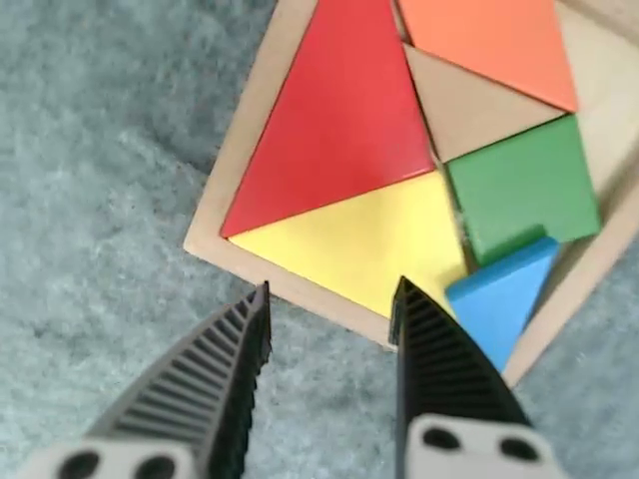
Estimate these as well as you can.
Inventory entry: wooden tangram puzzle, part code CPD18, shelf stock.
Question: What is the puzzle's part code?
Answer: CPD18

Question: distance camera the point at (x=610, y=409)
[cm]
Answer: 15.9 cm

Question: Guess how far the point at (x=311, y=16) is from the lens. [cm]
Answer: 11.2 cm

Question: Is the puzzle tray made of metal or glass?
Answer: Neither

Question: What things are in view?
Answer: colored tangram pieces, wooden tray, gripper fingers, gray surface

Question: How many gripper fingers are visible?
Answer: two

